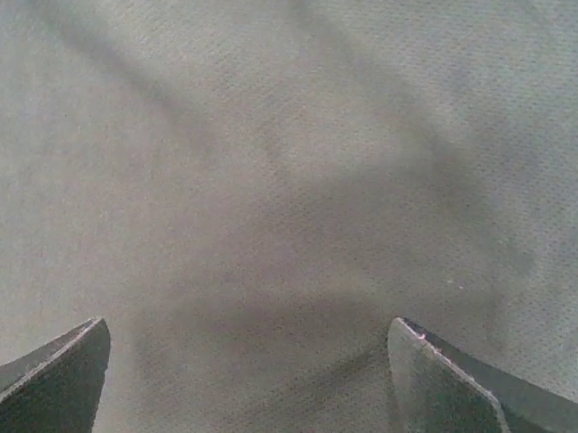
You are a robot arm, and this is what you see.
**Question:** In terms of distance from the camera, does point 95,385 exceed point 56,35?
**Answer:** no

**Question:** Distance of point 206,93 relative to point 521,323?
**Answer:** 4.4 inches

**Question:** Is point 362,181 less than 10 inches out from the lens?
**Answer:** yes

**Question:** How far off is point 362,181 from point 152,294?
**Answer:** 2.9 inches

